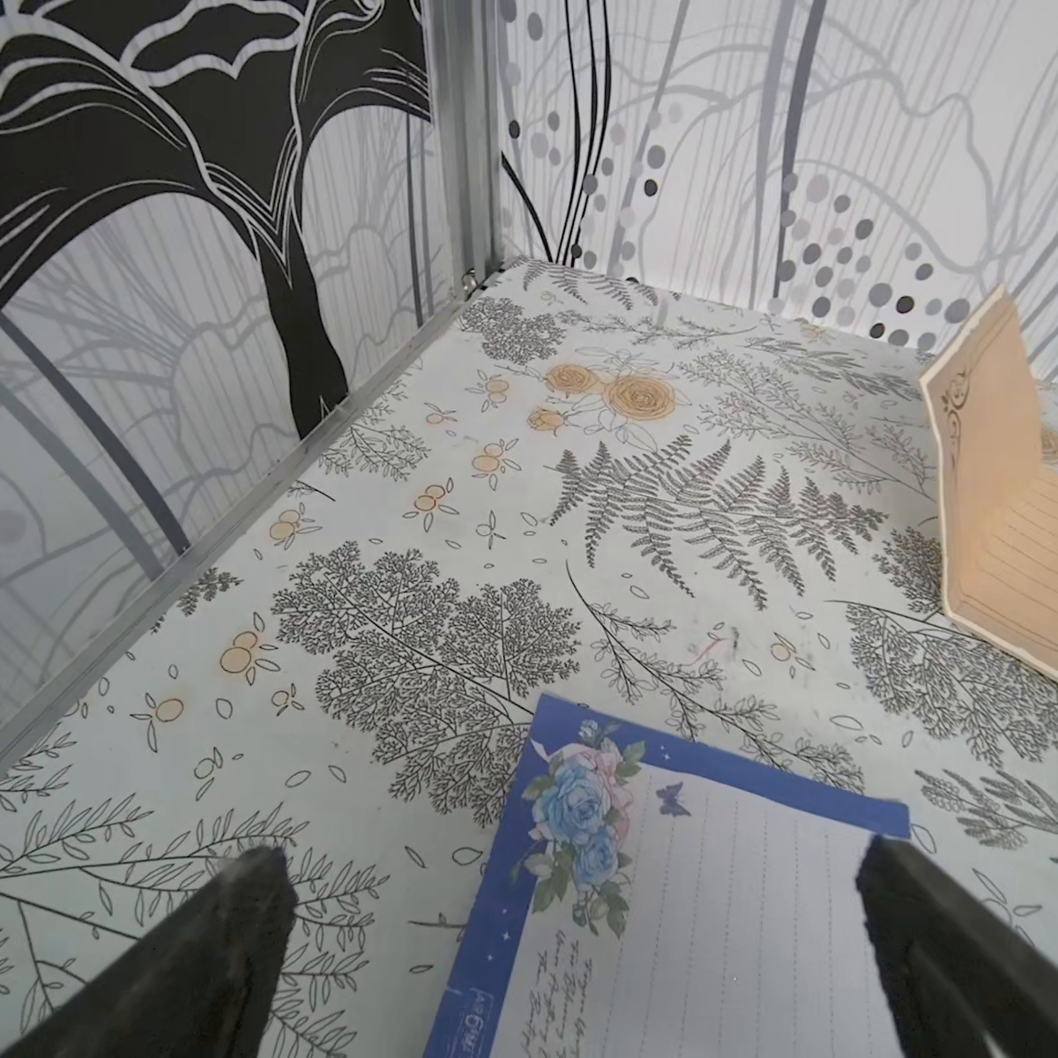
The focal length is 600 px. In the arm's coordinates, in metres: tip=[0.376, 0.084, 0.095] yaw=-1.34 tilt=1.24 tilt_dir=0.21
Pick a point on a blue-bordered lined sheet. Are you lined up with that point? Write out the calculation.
Blue-bordered lined sheet: pixel (664, 923)
Going straight down, the gripper lands at: (547, 983)
Offset right in the picture ~ 0.034 m
Offset up in the picture ~ 0.014 m
Picture right, in the arm's axes = (cos(yaw), sin(yaw)) = (cos(-1.34), sin(-1.34)) = (0.229, -0.973)
Picture up, in the arm's axes = (-sin(yaw), cos(yaw)) = (0.973, 0.229)
Move = offset right * picture right + offset up * picture up = 0.034 * (0.229, -0.973) + 0.014 * (0.973, 0.229) = (0.021, -0.030) m
Goal = tip + move = (0.376, 0.084) + (0.021, -0.030) = (0.397, 0.054) m
Length of the move = sqrt(0.021**2 + (-0.030)**2) = 0.037 m
Lined up (within 0.02 m)? 0.037 >= 0.02, so no
